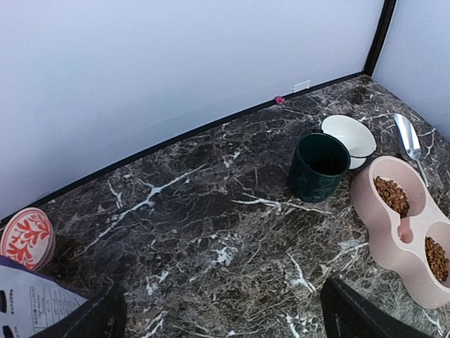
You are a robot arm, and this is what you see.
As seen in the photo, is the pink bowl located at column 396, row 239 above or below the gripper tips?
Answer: above
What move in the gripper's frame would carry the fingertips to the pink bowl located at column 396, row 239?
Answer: right by 25.8 centimetres / down by 12.0 centimetres / forward by 15.5 centimetres
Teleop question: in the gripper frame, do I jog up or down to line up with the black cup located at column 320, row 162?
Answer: down
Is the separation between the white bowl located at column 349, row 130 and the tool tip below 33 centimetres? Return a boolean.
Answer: false
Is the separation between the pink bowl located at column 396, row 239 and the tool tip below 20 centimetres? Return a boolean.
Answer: false
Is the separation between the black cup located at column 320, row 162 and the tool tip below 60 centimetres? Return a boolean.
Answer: true
